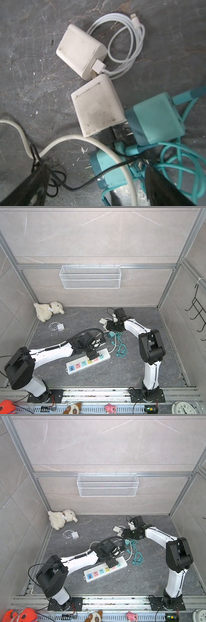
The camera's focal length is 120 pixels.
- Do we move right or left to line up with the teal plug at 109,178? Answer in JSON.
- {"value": "right"}
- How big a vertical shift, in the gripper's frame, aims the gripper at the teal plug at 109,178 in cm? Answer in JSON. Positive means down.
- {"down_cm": 5.0}
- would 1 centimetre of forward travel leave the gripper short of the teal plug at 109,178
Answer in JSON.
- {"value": true}
